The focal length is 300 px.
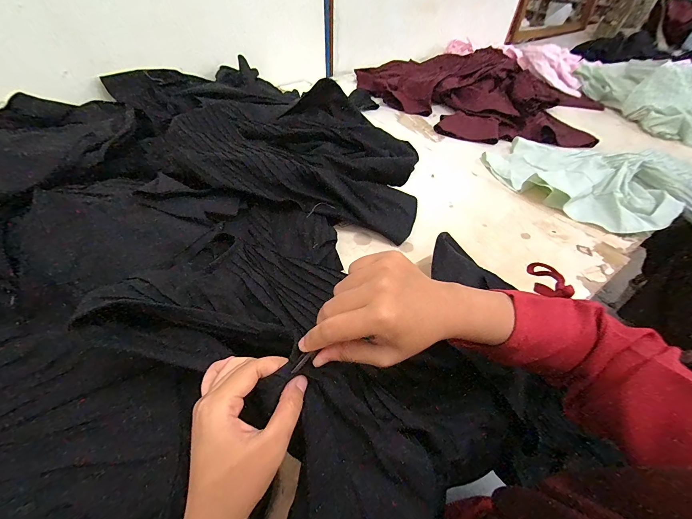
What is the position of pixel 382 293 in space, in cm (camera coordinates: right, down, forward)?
(2.4, 2.2, 19.7)

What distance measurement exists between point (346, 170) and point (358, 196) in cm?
6.6

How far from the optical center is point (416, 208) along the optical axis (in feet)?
2.041

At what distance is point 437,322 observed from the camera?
0.731 ft

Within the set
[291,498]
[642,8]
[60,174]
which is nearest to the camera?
[291,498]

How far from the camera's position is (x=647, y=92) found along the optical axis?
92.4 centimetres

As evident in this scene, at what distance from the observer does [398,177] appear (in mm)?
627

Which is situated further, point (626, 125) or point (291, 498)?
point (626, 125)

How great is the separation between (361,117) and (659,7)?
1.488 m

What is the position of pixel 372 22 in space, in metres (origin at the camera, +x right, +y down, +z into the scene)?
(0.101, -0.899, 1.136)

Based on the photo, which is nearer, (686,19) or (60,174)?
(60,174)

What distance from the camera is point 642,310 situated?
1.147 m

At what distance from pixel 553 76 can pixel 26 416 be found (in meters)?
1.543

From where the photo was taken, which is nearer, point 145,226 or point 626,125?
point 145,226

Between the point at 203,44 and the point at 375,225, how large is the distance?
2.819 feet

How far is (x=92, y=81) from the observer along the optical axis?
832 mm

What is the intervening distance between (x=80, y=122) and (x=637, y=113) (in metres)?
1.535

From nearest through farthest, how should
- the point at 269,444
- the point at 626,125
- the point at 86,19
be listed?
the point at 269,444 → the point at 86,19 → the point at 626,125

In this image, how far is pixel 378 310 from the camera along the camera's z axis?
19.4 centimetres

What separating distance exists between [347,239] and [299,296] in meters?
0.195

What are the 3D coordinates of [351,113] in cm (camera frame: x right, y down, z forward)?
(1.4, -40.1, 82.3)

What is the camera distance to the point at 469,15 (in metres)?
1.295

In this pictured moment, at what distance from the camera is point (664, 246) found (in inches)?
35.88
